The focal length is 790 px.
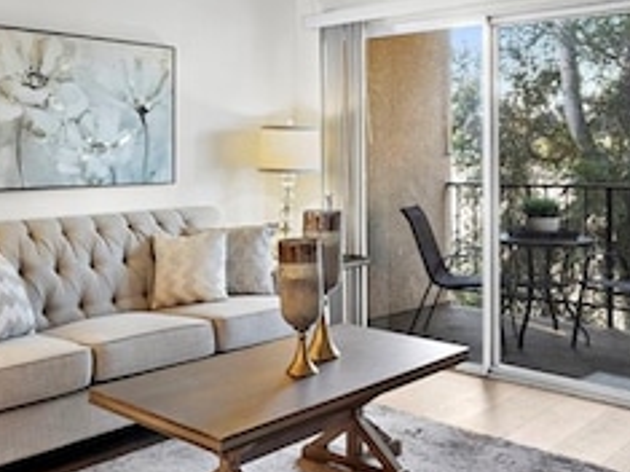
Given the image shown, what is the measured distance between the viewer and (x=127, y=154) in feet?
14.3

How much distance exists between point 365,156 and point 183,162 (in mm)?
1187

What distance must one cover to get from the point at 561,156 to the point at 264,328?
186cm

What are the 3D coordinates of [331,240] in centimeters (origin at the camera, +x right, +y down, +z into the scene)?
(6, 1, 293)

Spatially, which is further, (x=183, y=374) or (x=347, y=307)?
(x=347, y=307)

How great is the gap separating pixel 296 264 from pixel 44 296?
4.79ft

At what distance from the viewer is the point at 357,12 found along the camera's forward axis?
4760 millimetres

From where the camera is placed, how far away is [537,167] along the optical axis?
4.37 meters

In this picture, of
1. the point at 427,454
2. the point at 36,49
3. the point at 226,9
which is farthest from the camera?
the point at 226,9

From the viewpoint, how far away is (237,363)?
2923 mm

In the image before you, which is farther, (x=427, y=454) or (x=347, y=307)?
(x=347, y=307)

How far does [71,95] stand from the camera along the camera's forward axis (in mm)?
4076

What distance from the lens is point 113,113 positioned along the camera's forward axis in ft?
14.0

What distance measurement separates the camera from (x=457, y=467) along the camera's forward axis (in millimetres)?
3168

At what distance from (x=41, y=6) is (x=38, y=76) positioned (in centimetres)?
36

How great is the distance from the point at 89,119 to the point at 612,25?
2.76 meters

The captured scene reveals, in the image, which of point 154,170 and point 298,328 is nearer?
point 298,328

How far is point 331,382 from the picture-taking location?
2.69 meters

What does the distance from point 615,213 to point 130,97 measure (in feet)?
8.82

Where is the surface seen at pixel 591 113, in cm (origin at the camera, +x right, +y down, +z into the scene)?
(148, -66, 413)

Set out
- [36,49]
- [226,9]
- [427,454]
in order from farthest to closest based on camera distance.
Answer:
[226,9] > [36,49] > [427,454]

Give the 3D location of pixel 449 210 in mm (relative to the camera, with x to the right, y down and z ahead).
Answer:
(861, -175, 5033)

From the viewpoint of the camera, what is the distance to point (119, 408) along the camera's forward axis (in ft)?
8.21
